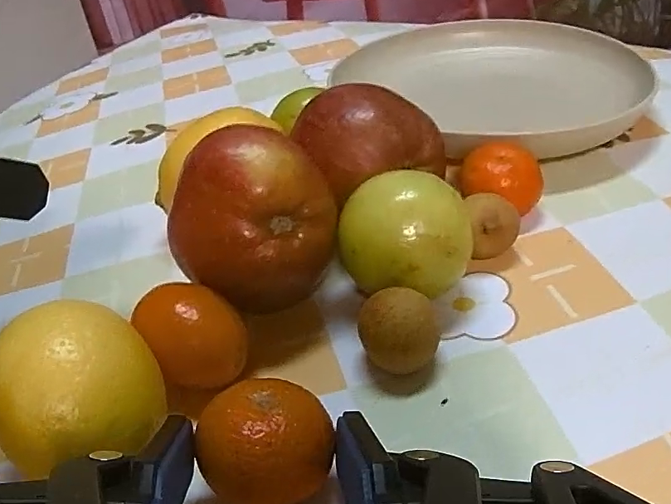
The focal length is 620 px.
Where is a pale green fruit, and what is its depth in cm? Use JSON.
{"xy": [406, 234], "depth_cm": 19.9}
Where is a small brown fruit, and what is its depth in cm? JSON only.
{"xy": [397, 330], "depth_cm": 18.6}
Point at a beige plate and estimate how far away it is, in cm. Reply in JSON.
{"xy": [501, 76], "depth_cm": 36.0}
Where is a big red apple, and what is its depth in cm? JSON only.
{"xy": [254, 217], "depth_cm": 19.6}
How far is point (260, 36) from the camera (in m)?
0.565
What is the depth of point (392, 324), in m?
0.187
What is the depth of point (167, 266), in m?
0.280
